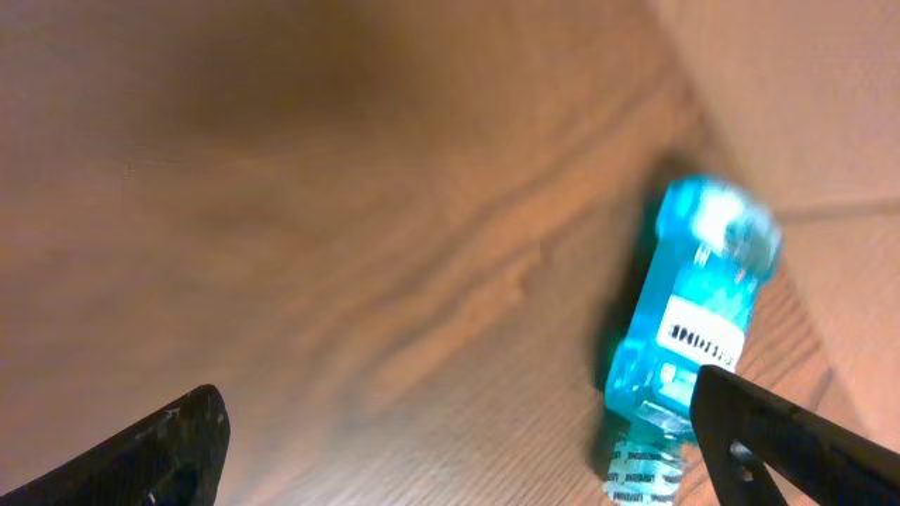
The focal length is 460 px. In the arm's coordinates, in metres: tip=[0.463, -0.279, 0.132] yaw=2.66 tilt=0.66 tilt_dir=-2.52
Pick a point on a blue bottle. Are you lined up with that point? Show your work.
Blue bottle: pixel (689, 331)
Where the gripper would land if lowered vertically: (356, 364)
Offset right in the picture ≈ 0.164 m
Offset up in the picture ≈ 0.017 m
Picture right, in the arm's axes = (cos(yaw), sin(yaw)) = (cos(2.66), sin(2.66)) = (-0.886, 0.463)
Picture up, in the arm's axes = (-sin(yaw), cos(yaw)) = (-0.463, -0.886)
Move = offset right × picture right + offset up × picture up = 0.164 × (-0.886, 0.463) + 0.017 × (-0.463, -0.886) = (-0.153, 0.061) m
New position = tip + move = (0.463, -0.279) + (-0.153, 0.061) = (0.310, -0.218) m
Distance to move = √((-0.153)² + 0.061²) = 0.165 m
Lined up (within 0.02 m)? 0.165 ≥ 0.02, so no
